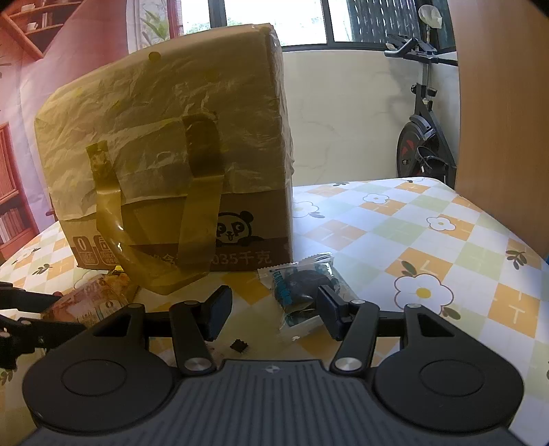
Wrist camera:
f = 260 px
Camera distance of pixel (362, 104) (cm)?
141.6 cm.
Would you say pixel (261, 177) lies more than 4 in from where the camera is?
Yes.
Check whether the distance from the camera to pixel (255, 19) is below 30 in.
No.
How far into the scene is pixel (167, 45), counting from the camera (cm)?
15.2 cm or so.
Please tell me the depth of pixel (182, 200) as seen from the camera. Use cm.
Close to 21.6 cm.
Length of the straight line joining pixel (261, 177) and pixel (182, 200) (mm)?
Close to 74 mm.
